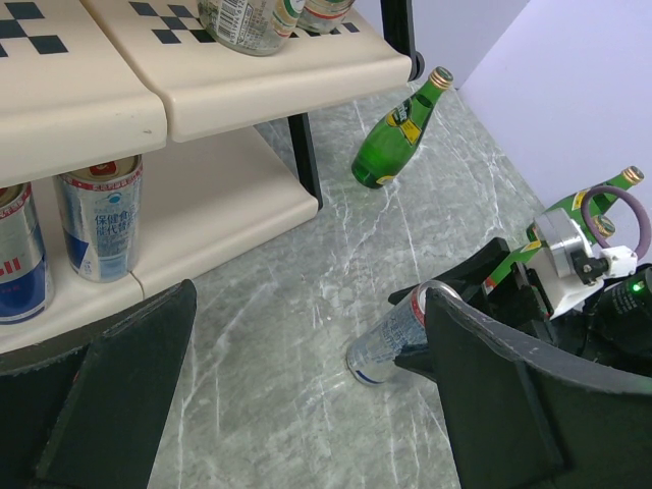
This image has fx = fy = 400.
Pushing the top tier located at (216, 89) in a straight line until it touches the bottle located at (390, 145): which way does the top tier travel in the camera's view, right or left?

right

If a robot used the bottle located at (390, 145)'s position as its estimate of where the top tier is, which way would that estimate be off in the image, left or right?

right

If you ran a tape measure from the lens to each object, which of the bottle located at (390, 145) or the top tier would give the larger reading?

the bottle

Under the convention that brightness falls off with distance from the lens in a depth image, which object shows up more brightly, the top tier or the bottle located at (390, 145)?

the top tier

